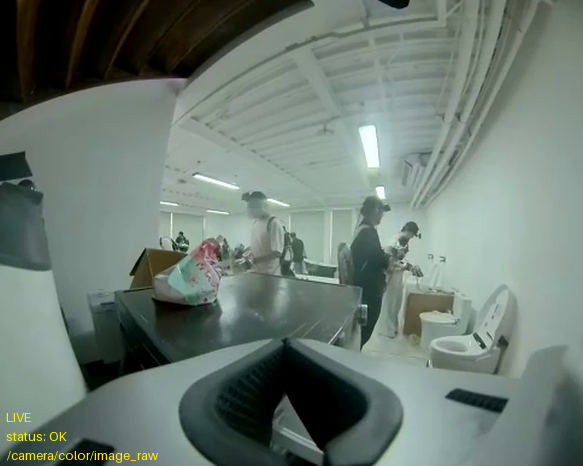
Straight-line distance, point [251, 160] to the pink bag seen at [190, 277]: 323.2 centimeters.
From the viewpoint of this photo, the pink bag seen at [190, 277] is 38.5 centimeters away.
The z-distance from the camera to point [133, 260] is 114.4 centimeters.
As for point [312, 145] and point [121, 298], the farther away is point [312, 145].
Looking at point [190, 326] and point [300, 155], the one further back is point [300, 155].
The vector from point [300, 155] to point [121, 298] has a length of 347.0 centimeters.
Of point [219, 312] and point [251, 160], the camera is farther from point [251, 160].
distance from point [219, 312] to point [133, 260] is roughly 133.7 centimeters
